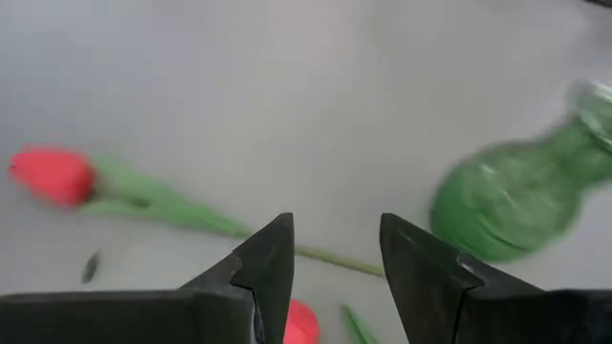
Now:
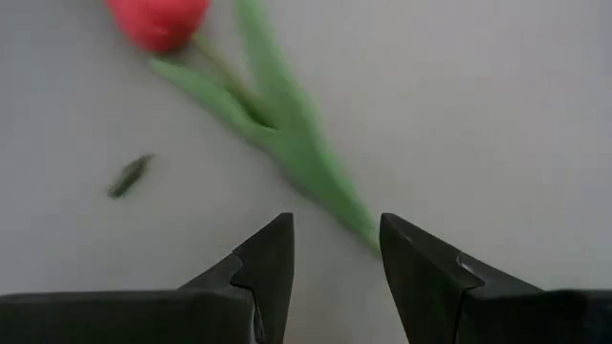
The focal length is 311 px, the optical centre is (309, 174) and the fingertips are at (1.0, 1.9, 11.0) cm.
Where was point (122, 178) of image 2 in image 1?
[87, 271]
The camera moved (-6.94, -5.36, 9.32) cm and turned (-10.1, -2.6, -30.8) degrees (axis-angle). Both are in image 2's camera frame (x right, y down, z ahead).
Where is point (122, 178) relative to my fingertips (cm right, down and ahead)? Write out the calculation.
In image 1: (87, 271)
Lens distortion: small
Without the rotation = (87, 271) rotated by (10.1, 2.6, 30.8) degrees = (105, 97)
Disparity in y = 97 - 178 = -81 px
Pixels from centre = 97 - 174 = -77 px
Depth = (focal length * move down - pixels from centre * move ahead) / disparity = (311 * (-5.36) - (-77) * 9.32) / (-81) = (-1666.96 - (-717.64)) / (-81) = -949.32 / (-81) = 11.7 cm
Right of the camera = (x - centre x) * depth / focal length = (122 - 309) * 11.7 / 311 = -7.0 cm
Down from the camera = (y - centre y) * depth / focal length = (178 - 174) * 11.7 / 311 = 0.2 cm
From the fingertips = (right, down, depth) - fingertips = (-7.0, 0.2, 11.7) - (1.0, 1.9, 11.0) = (-8.0, -1.7, 0.7) cm
Between the fingers? no
